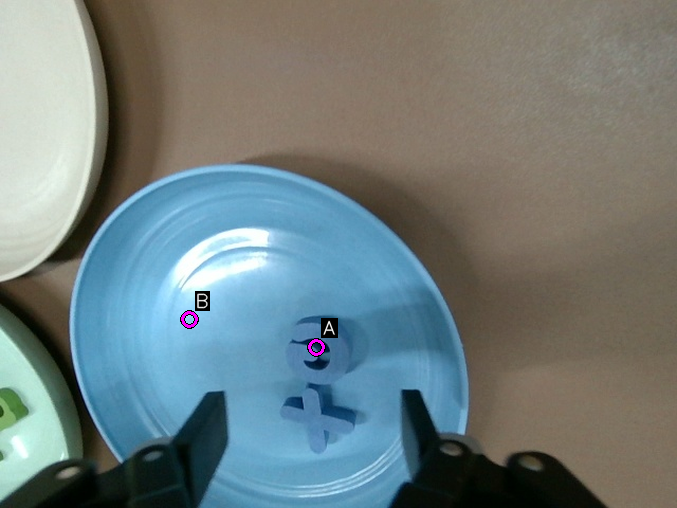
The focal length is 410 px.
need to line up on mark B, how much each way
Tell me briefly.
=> Roughly 6.9 cm to the left and 2.0 cm up.
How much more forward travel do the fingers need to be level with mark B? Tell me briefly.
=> That'd be 5.6 cm.
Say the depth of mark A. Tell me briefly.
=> It's about 19.3 cm away.
